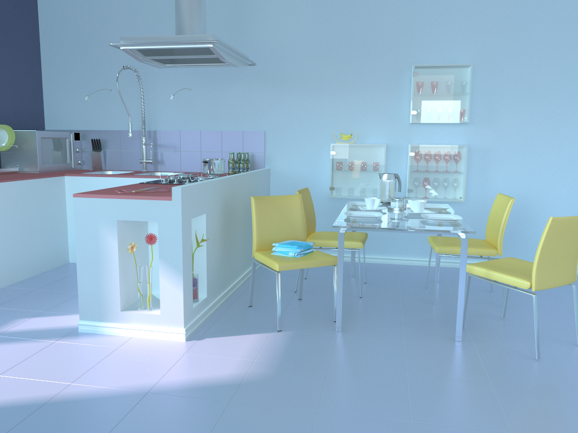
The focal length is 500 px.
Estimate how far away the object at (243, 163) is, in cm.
420.1
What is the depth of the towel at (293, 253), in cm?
296.7
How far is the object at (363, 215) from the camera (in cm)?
298.4
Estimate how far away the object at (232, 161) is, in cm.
420.6
